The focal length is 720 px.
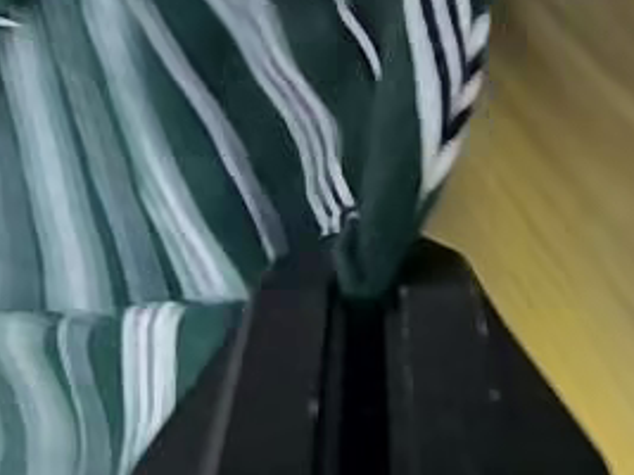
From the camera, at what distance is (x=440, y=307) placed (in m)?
0.072

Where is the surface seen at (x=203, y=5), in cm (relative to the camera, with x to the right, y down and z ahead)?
(-2.8, -5.6, 17.1)

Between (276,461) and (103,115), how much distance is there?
15.0cm

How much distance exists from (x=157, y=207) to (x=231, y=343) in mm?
98

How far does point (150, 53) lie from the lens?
183 mm

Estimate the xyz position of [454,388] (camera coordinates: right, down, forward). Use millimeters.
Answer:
(12, 13, 65)

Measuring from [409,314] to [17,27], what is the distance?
0.184 metres

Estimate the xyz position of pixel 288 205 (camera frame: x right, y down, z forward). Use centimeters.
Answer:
(-0.6, -0.6, 14.1)

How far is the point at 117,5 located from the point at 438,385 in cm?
16.6

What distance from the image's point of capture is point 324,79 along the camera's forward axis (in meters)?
0.135

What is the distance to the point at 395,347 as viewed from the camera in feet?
0.227

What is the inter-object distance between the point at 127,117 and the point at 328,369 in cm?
13.2

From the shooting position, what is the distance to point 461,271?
3.02 inches

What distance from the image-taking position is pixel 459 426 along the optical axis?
62mm

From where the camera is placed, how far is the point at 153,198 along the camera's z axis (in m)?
0.168

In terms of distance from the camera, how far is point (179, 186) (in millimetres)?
161

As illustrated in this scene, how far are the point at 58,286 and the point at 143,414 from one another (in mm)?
45

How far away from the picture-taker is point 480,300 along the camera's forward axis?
2.90 inches
